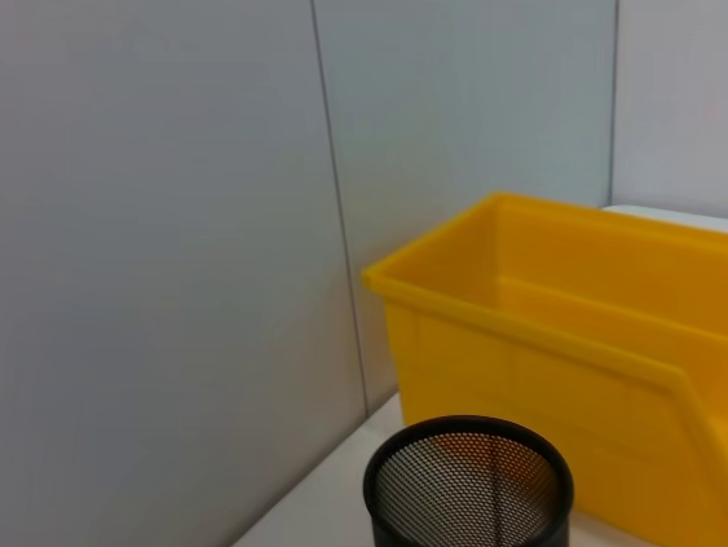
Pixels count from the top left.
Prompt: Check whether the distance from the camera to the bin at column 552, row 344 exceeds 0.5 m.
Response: nope

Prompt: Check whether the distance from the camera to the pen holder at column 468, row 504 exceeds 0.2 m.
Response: yep

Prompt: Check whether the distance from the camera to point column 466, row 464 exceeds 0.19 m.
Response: yep

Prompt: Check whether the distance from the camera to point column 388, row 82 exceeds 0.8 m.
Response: nope

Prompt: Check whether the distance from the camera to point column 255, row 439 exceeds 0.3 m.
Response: yep

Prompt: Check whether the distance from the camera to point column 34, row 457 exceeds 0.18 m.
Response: yep

